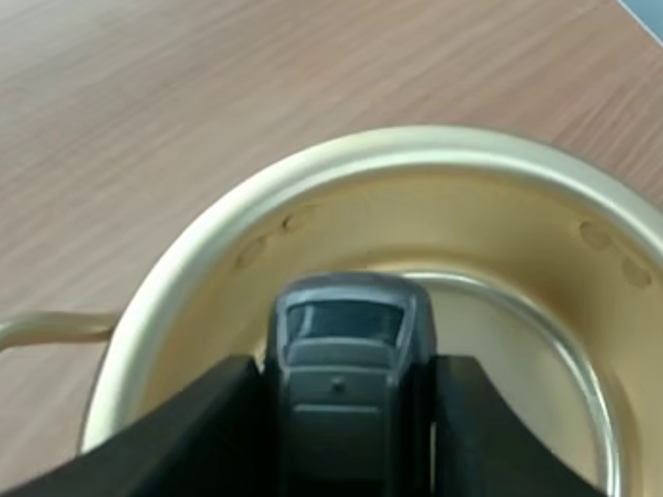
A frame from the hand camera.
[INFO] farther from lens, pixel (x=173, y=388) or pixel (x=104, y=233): pixel (x=104, y=233)
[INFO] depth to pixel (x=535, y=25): 0.290 metres
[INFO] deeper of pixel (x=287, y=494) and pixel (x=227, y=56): pixel (x=227, y=56)
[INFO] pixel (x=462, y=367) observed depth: 0.112 metres
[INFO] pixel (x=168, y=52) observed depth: 0.289 metres
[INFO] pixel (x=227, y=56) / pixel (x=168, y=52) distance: 0.022 metres
